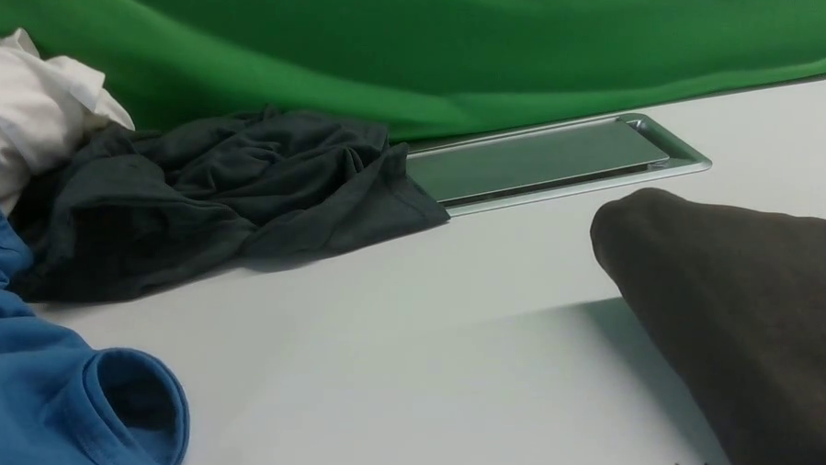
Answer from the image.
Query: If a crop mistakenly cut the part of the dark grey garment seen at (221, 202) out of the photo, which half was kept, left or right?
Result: right
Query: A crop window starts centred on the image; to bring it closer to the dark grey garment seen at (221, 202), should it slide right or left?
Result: left
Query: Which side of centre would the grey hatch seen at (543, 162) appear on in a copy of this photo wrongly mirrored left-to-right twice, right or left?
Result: right
